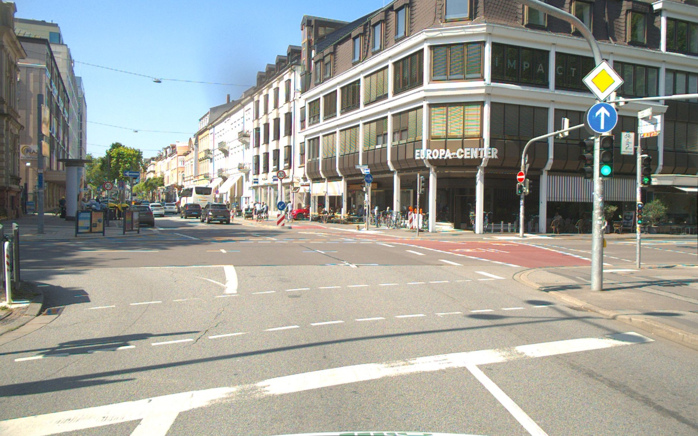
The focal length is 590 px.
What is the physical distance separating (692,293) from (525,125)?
24655mm

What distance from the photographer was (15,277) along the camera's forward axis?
9.49 metres

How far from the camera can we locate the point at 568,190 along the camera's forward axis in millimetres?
36340

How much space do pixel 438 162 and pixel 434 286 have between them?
2337 centimetres

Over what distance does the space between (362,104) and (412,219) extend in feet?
37.4

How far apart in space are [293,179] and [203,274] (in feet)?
151

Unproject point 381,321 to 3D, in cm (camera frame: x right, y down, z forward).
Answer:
(38, 143, 821)

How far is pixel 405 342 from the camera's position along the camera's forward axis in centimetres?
697

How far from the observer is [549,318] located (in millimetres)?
8859

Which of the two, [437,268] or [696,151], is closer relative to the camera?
[437,268]

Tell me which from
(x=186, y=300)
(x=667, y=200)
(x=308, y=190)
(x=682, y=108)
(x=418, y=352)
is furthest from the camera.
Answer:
(x=308, y=190)

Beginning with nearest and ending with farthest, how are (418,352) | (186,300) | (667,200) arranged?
(418,352) → (186,300) → (667,200)

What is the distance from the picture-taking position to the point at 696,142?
40801mm

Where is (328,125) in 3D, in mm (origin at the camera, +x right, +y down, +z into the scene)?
(-2193, -7046, 49048)

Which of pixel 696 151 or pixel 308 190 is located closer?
pixel 696 151

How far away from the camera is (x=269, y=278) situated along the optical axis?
12750mm

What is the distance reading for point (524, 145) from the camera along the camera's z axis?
3287cm

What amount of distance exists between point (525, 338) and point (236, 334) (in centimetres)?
362

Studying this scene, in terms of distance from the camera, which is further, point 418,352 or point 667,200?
point 667,200

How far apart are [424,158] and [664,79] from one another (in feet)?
59.0

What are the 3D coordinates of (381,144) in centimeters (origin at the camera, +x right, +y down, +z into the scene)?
(187, -462, 4052)

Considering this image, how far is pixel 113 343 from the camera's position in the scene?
274 inches

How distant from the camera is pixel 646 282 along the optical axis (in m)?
13.1
